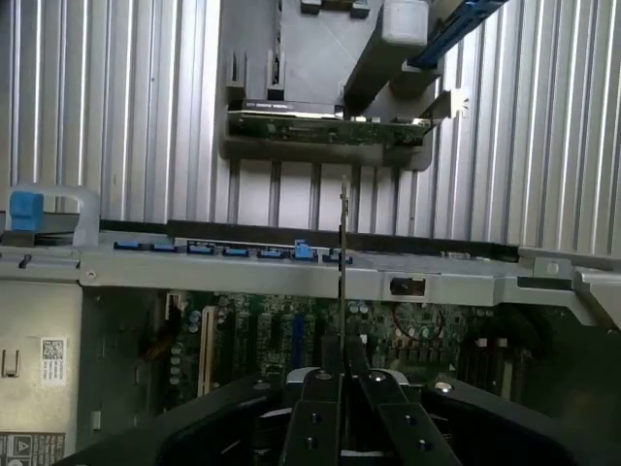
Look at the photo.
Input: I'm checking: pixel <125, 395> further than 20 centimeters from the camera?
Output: yep
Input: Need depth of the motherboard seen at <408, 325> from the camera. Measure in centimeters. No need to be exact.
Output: 37 centimeters
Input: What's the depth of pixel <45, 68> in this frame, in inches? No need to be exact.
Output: 14 inches
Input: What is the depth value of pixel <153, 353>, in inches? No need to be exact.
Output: 11 inches
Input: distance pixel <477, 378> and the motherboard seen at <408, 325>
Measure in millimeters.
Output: 91 millimeters
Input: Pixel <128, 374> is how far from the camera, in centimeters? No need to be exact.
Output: 28 centimeters
